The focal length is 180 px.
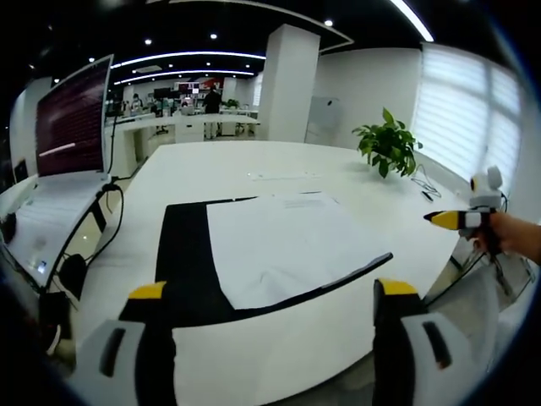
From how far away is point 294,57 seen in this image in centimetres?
216.4

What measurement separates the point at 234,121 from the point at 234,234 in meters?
2.295

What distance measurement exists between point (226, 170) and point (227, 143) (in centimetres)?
44.2

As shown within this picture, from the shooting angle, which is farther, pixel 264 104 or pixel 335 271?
pixel 264 104

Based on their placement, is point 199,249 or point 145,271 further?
point 199,249

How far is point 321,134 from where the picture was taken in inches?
137.47

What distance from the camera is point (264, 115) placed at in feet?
9.251

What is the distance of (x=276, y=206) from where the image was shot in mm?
455

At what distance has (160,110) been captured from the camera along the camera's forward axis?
416.9 cm

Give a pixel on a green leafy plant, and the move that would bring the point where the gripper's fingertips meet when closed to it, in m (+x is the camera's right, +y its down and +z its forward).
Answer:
[389,143], offset (0.600, -0.364, 0.624)

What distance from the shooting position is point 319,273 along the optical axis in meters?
0.284

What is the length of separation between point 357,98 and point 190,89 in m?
4.163

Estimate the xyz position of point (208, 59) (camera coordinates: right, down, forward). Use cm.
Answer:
(-222.6, -494.5, 437.6)

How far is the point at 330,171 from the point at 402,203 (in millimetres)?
374

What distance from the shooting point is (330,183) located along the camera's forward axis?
660 millimetres

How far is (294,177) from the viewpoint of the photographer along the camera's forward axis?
663 millimetres

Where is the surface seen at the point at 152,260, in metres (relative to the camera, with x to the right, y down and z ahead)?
(-0.222, 0.107, 0.261)
